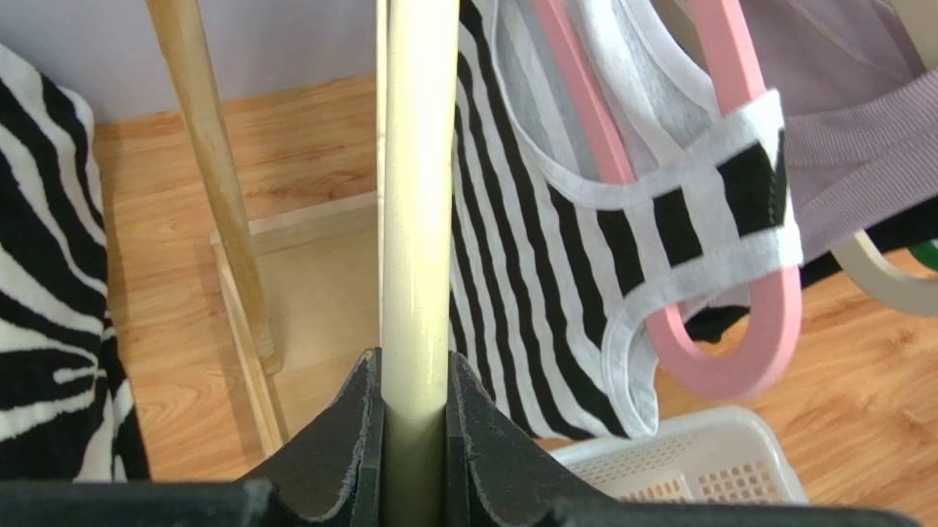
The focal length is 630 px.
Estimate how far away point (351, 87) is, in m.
0.758
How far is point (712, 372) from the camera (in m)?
0.237
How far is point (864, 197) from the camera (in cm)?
27.4
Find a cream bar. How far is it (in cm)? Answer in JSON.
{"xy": [420, 219], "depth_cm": 10.6}
